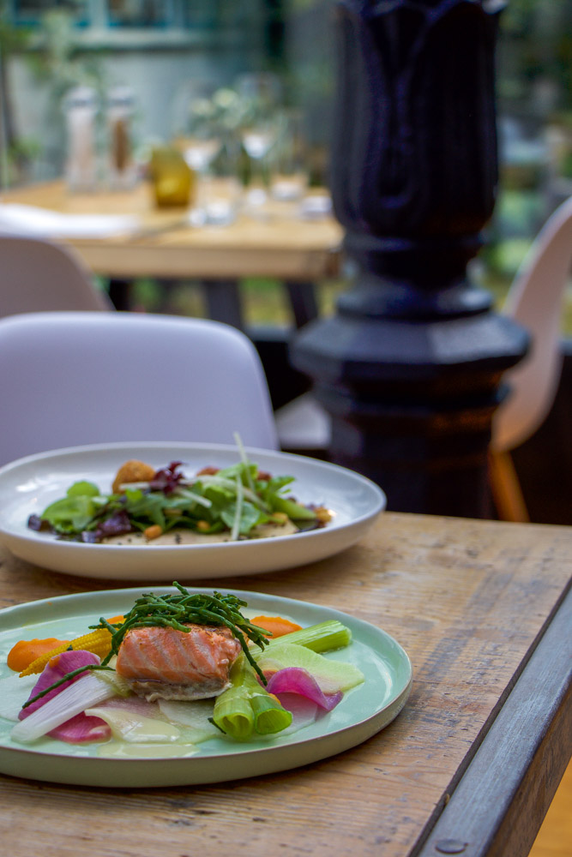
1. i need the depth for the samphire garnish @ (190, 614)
Roughly 95.5 centimetres.
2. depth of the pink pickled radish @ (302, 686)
Roughly 92.7 centimetres.
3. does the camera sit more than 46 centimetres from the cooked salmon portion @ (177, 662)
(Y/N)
Y.
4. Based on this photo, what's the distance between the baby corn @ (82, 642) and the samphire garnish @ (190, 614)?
Roughly 7.3 centimetres.
